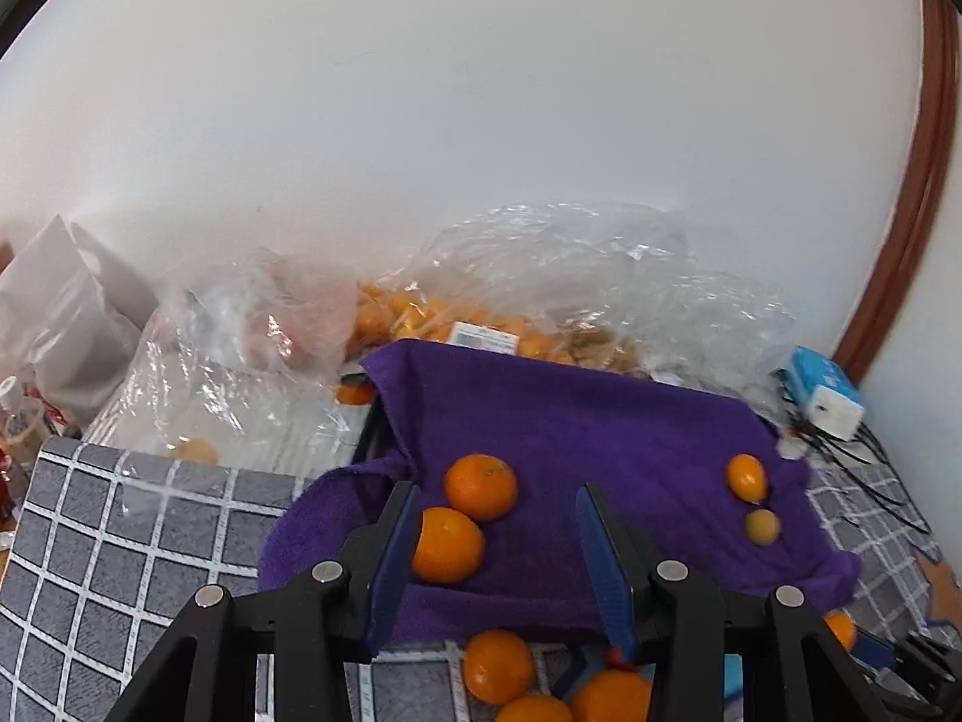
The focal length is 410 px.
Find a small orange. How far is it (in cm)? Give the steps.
Position in the image: (481, 483)
Endpoints: (449, 468), (513, 505)
Size in the image = √((513 − 449)² + (505 − 468)²) = 74 px
True size ≈ 4.1 cm
Depth = focal length × true size ÷ size in the image = 410 × 4.1 ÷ 74 = 22.7 cm
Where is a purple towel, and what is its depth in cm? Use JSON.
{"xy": [656, 447], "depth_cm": 32.1}
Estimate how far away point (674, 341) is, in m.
0.392
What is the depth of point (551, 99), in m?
0.322
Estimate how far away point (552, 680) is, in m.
0.162
